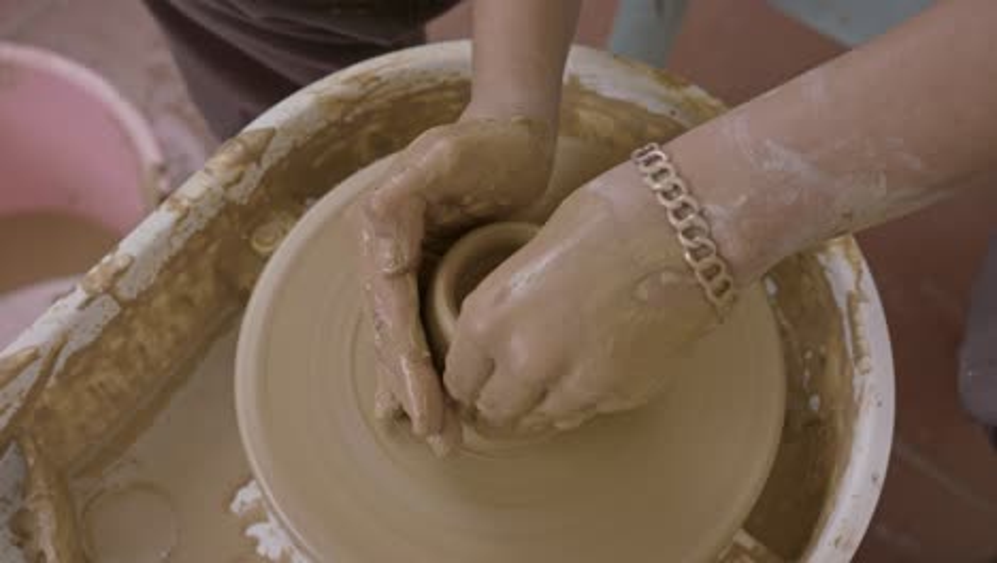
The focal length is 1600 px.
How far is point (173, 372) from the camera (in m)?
0.838
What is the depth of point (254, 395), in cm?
74.3
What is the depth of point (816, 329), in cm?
85.0
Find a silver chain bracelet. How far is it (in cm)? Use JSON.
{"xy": [689, 227], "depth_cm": 62.3}
